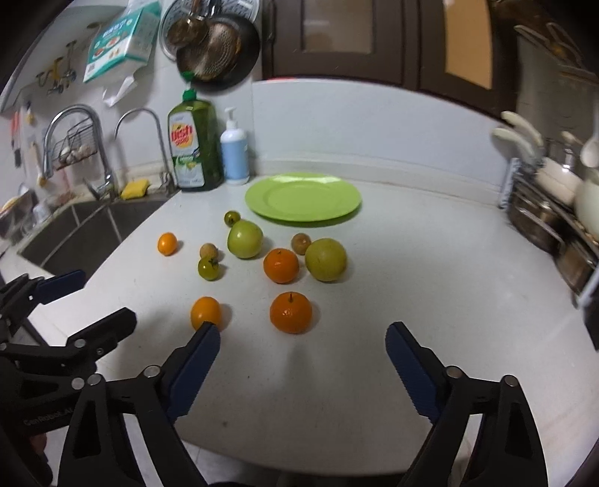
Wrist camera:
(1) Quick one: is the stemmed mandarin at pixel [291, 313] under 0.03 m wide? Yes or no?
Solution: no
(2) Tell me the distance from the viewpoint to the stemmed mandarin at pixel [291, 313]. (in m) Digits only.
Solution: 0.203
